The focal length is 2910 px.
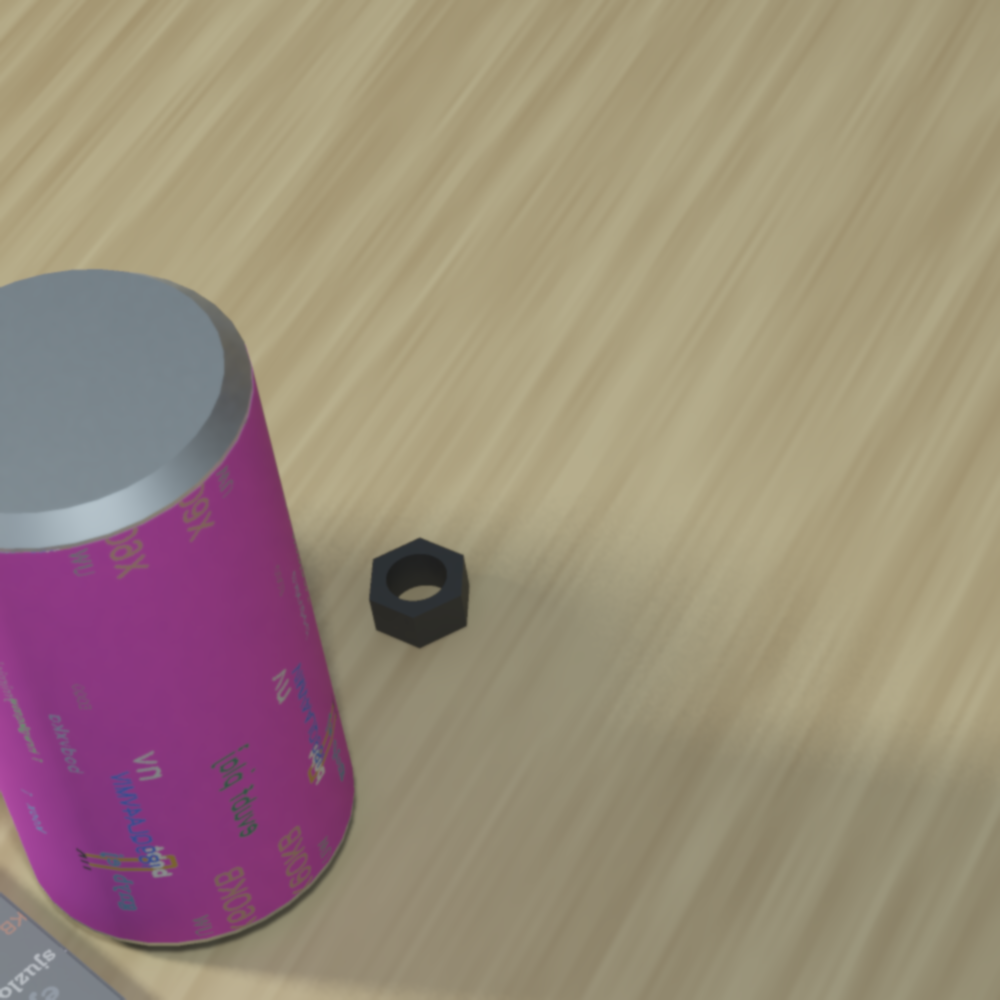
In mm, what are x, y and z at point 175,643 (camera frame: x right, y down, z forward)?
(-55, 24, 495)

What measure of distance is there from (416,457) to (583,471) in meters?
0.038

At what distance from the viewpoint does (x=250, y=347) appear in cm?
67.0

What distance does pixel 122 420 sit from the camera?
1.584ft

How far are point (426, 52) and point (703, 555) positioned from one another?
0.615 ft

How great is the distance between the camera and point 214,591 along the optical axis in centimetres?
49.3

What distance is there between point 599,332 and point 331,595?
0.307 feet

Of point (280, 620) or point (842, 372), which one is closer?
point (280, 620)

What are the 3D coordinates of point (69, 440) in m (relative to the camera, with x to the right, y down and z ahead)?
(-0.071, -0.010, 0.481)

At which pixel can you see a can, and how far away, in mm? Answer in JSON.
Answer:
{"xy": [154, 620], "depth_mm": 489}

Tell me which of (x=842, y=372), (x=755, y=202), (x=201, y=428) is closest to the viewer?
(x=201, y=428)

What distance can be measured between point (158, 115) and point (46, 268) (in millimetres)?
58

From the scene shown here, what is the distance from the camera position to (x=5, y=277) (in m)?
0.696

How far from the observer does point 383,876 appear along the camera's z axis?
1.850 feet

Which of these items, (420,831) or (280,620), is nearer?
(280,620)

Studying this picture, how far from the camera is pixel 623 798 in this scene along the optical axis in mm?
570

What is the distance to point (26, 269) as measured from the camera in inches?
27.46

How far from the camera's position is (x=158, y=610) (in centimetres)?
48.8
